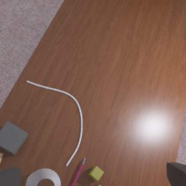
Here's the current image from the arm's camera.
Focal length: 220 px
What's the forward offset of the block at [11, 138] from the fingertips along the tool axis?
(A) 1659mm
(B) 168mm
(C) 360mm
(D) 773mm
(C) 360mm
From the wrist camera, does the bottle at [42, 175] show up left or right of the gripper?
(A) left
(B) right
(A) left
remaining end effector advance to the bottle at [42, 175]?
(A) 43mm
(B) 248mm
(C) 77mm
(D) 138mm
(B) 248mm
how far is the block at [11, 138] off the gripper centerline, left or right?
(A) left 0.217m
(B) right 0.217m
(A) left 0.217m
